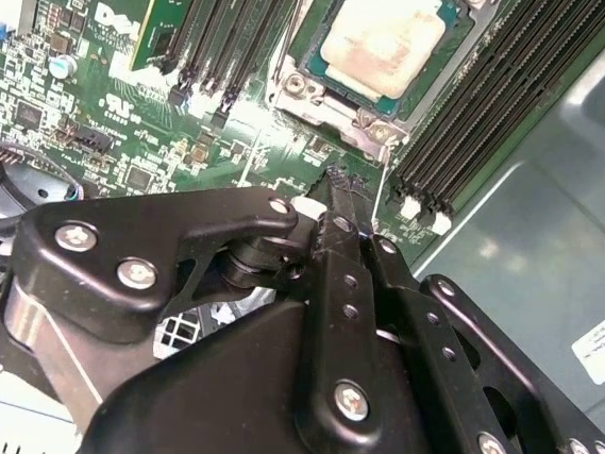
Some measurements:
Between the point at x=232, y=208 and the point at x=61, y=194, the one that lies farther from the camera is the point at x=61, y=194.
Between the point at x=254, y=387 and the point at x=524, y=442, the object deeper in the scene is the point at x=524, y=442.
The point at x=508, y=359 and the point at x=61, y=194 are 0.244 m apart.
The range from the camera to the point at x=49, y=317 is 0.067 m.
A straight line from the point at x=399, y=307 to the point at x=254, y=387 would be 0.045 m long.
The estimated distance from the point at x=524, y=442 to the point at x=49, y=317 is 0.095 m.
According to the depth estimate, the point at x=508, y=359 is 0.100 m from the camera.
